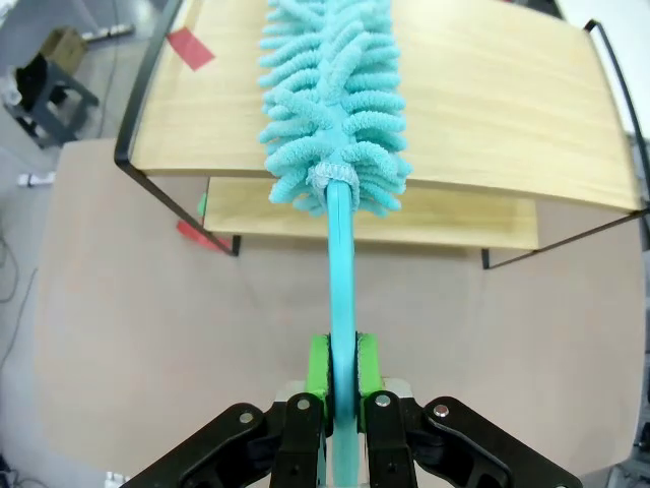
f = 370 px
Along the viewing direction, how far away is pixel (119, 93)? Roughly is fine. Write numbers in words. one hundred sixty-one centimetres
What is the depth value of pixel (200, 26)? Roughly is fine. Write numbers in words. twenty-four centimetres
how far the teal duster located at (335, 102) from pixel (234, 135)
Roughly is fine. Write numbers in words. ten centimetres
